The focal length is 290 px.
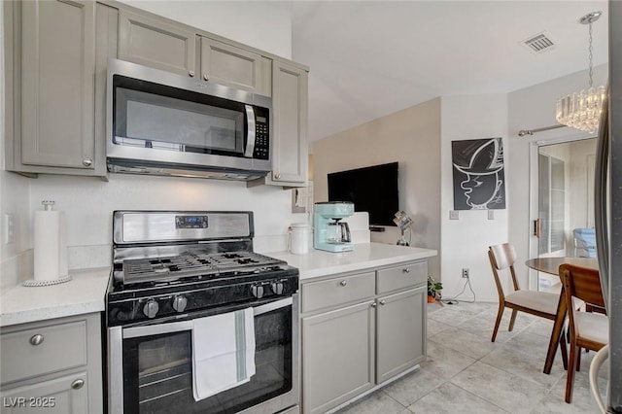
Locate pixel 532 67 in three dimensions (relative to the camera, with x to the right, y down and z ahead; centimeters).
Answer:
(242, -153, 321)

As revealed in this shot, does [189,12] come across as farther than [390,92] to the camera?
No

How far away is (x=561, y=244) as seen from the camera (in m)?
3.73

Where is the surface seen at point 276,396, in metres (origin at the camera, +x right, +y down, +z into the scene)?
(-0.17, 0.94, 1.46)

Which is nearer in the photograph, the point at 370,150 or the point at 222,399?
the point at 222,399

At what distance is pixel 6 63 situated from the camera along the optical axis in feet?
4.07

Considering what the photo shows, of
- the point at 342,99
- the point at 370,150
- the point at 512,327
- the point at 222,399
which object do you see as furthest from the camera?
the point at 370,150

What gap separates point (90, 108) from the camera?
4.51 ft

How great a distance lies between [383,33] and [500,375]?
2954 mm

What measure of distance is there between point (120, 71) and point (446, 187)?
12.5ft

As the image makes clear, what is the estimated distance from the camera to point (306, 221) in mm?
2373

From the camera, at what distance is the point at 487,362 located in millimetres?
2367

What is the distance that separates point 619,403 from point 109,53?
2097 mm

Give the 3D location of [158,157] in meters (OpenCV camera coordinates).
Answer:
(-0.75, -0.24, 1.45)

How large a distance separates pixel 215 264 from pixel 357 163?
175 inches

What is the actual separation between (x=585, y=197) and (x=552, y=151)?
664mm

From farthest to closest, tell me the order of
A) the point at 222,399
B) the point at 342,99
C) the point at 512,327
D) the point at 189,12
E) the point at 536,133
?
the point at 342,99, the point at 536,133, the point at 512,327, the point at 189,12, the point at 222,399

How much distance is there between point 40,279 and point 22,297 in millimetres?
209

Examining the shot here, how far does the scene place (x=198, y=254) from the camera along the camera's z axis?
69.9 inches

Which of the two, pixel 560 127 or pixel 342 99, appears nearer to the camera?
pixel 560 127

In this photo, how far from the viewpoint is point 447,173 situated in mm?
3982

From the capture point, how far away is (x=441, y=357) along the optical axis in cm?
244

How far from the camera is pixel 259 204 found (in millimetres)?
2148
